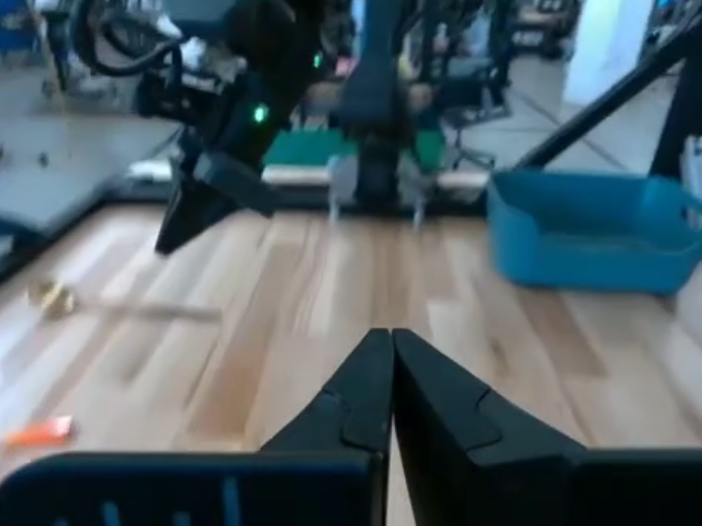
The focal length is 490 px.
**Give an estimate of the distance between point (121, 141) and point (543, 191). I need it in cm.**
429.2

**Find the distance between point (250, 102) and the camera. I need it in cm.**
35.1

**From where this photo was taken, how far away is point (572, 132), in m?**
0.585

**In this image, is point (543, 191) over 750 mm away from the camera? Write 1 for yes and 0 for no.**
0

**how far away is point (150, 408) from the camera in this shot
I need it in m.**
0.334

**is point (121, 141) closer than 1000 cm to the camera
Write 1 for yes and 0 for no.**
1

